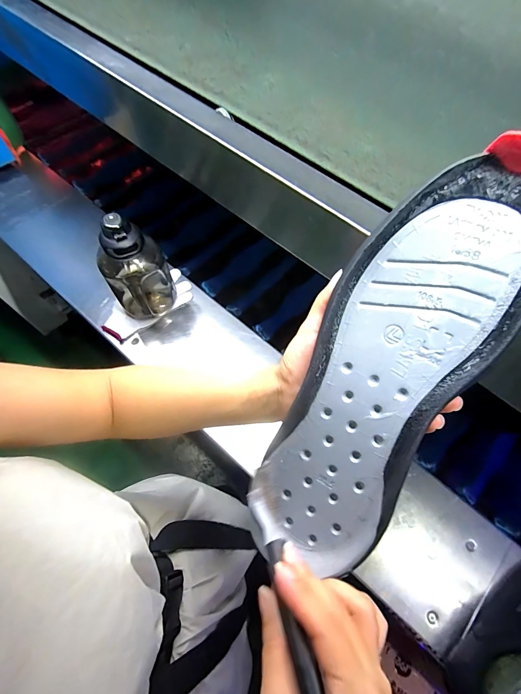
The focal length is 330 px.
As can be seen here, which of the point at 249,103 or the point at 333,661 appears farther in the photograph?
the point at 249,103

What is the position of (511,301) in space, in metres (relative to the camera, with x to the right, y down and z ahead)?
(0.154, -0.026, 0.198)

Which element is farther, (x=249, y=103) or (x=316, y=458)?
(x=249, y=103)

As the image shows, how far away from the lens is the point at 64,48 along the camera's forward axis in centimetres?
44.5

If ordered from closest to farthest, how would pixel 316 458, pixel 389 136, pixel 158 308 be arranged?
pixel 316 458
pixel 389 136
pixel 158 308

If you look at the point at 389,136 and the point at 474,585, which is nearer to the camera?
the point at 389,136

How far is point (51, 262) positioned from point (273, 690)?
0.855m

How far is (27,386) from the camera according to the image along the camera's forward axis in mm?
245

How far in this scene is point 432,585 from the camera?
503 millimetres

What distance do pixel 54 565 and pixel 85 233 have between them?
791mm

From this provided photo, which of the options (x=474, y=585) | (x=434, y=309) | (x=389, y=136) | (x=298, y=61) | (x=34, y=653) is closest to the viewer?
(x=34, y=653)

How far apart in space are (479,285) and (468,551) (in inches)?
21.79

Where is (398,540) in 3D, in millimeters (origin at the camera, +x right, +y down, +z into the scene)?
(248, 349, 552)

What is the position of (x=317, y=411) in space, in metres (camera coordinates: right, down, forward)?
(0.043, 0.050, 0.244)

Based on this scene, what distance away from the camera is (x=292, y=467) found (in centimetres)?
25.0

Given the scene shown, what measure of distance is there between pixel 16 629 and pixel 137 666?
9.0 cm

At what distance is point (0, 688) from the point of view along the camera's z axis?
0.130 metres

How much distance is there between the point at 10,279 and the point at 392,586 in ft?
3.937

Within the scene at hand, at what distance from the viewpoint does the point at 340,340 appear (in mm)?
243

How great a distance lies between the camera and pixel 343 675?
0.149 metres

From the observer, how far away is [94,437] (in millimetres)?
312

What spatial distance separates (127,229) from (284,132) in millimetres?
303

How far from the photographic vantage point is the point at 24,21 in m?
0.462
